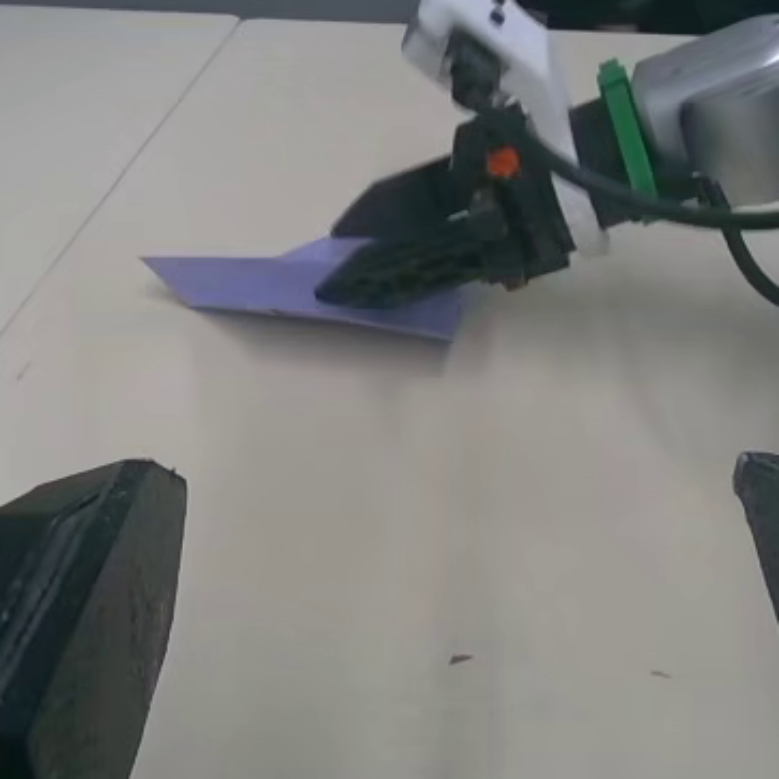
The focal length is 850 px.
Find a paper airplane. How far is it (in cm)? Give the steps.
Pixel: (260, 284)
Edge pixels: (300, 319), (310, 242)
Apparent size = √((310 - 300)² + (319 - 242)²) = 78 px
Physical size ≈ 3.3 cm
Depth = focal length · physical size / apparent size = 850 · 3.3 / 78 = 36.0 cm
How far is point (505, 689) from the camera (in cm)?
24.4
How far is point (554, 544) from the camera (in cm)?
28.1
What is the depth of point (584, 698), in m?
0.24
